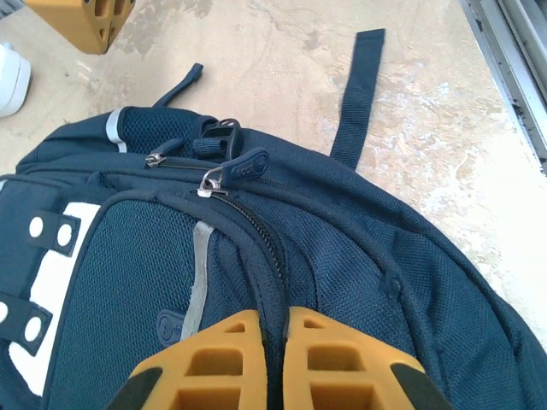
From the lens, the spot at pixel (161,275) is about 6 inches away.
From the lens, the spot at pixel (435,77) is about 10 inches away.
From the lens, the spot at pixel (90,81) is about 17 inches away.
